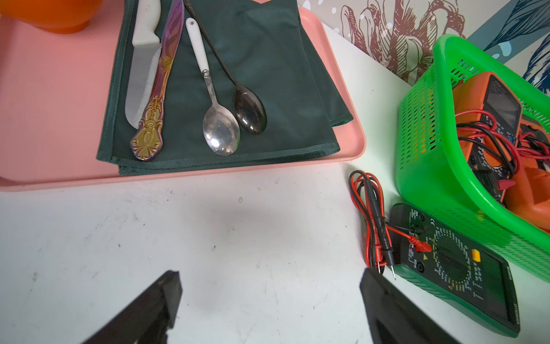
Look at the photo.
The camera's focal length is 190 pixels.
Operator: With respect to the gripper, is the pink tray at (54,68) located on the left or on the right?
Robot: left
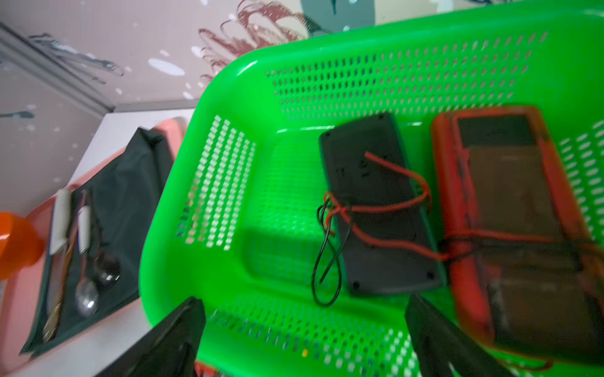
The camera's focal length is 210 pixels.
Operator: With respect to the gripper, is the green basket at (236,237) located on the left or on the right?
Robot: left
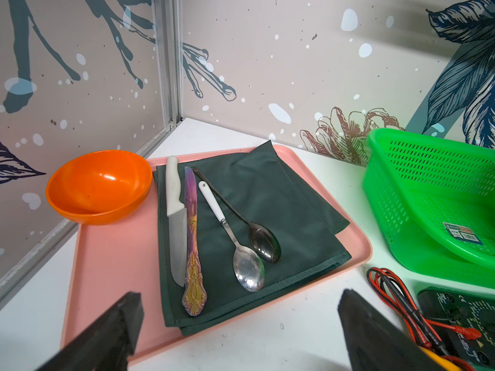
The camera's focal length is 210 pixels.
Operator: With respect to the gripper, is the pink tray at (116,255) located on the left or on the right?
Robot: left
